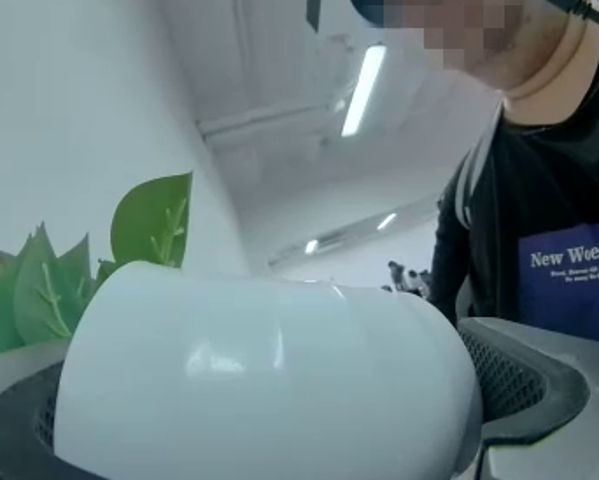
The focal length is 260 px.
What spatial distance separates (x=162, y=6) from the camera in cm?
118.8

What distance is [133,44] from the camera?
2.423 ft

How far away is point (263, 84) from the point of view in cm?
220.2

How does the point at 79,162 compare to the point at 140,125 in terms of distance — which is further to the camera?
the point at 140,125

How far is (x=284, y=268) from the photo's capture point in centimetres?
402.6

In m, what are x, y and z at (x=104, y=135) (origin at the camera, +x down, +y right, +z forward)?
(-0.223, -0.446, 0.495)

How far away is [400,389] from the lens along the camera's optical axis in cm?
6.6

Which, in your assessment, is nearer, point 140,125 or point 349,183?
point 140,125

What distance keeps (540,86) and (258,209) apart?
360.6 centimetres

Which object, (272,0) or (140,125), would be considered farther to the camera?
(272,0)

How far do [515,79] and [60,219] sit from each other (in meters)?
0.597

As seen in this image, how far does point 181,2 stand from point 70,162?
5.438 feet

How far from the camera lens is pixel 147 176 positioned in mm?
738

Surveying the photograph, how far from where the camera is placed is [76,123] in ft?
1.265

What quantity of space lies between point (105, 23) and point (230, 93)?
1.770 meters

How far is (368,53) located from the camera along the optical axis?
1.803 metres

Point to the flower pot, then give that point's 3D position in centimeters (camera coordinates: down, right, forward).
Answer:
(258, 410), at (3.9, -0.9, 5.7)

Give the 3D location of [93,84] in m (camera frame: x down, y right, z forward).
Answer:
(-0.338, -0.477, 0.455)
